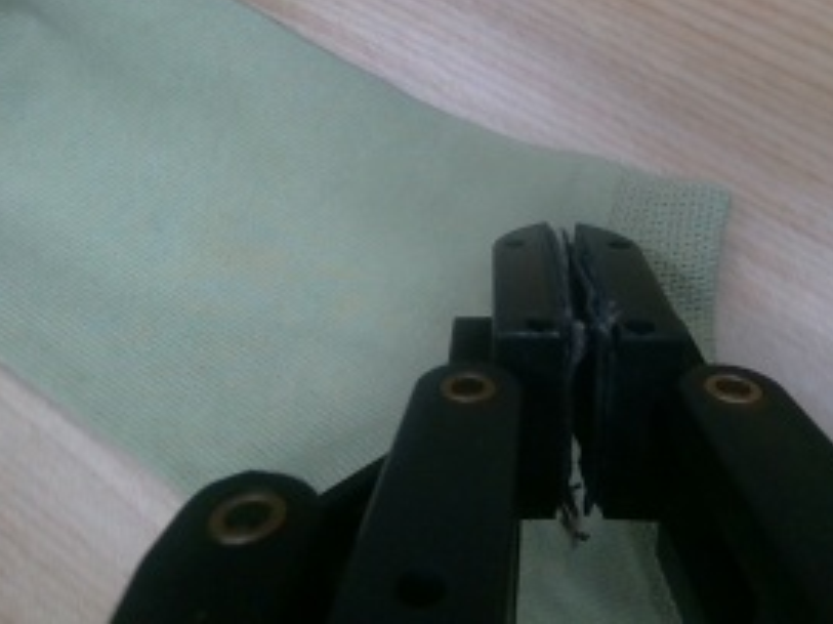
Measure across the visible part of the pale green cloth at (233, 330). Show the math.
Actual span ≈ 8.2 cm
Edge pixels: (172, 484), (342, 62)
Span in pixels = √((342 - 172)² + (484 - 62)²) = 455 px
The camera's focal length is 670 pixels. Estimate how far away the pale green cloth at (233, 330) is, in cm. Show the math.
Depth = focal length × actual span / span in pixels = 670 × 8.2 / 455 = 12.1 cm
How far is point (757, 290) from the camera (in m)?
0.114
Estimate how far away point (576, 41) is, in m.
0.129
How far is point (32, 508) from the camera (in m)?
0.110
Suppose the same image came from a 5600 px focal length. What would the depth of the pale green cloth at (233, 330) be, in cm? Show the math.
Depth = focal length × actual span / span in pixels = 5600 × 8.2 / 455 = 100.9 cm
